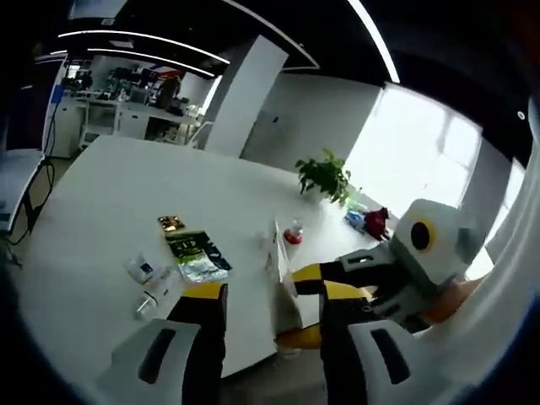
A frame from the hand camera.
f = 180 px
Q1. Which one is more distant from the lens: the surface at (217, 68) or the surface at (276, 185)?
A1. The surface at (217, 68).

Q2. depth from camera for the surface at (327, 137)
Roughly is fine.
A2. 271 cm.

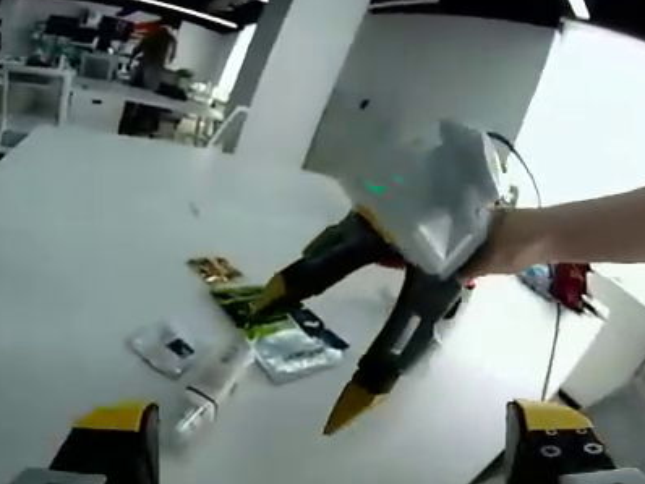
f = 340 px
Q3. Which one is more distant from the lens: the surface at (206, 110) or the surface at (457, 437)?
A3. The surface at (206, 110).

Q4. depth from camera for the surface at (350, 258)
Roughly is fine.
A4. 24 cm.

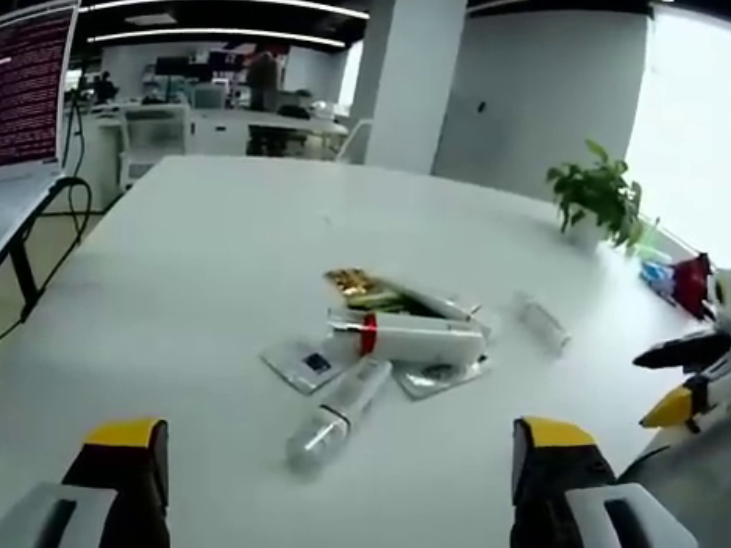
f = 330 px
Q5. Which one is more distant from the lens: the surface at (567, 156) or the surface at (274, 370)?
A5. The surface at (567, 156).

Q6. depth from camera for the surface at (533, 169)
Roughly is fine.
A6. 268 cm.

